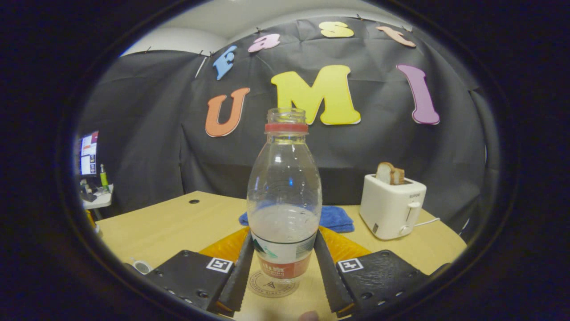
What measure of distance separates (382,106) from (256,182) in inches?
21.22

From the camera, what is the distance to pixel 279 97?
57.7cm

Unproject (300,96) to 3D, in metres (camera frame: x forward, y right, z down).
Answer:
(0.536, 0.060, -0.323)

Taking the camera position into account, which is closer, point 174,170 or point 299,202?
point 299,202

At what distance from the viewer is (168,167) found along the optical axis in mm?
817

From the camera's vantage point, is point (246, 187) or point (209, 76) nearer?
point (246, 187)

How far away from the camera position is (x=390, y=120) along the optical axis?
386 millimetres

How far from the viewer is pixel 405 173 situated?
15.59 inches

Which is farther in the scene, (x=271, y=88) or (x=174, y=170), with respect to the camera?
(x=174, y=170)

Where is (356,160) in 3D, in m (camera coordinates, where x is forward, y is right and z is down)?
(0.465, 0.248, -0.016)

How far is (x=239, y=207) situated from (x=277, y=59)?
33.98 inches

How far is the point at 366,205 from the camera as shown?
39.2cm

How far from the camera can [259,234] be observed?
3.64 inches

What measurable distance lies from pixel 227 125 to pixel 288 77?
0.424m

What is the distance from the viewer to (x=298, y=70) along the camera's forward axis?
53.5cm

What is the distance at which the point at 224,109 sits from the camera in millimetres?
724

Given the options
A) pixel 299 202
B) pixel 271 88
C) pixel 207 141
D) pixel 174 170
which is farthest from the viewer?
pixel 174 170

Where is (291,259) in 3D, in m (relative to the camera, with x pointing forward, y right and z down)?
(0.092, 0.004, 0.087)

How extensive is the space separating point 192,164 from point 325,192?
89.6 cm

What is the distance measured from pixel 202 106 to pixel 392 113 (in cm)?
110.8

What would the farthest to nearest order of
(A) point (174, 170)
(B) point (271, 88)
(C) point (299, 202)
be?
(A) point (174, 170) → (B) point (271, 88) → (C) point (299, 202)

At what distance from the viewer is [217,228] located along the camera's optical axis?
372 millimetres

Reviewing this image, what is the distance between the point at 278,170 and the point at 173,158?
1.165 metres
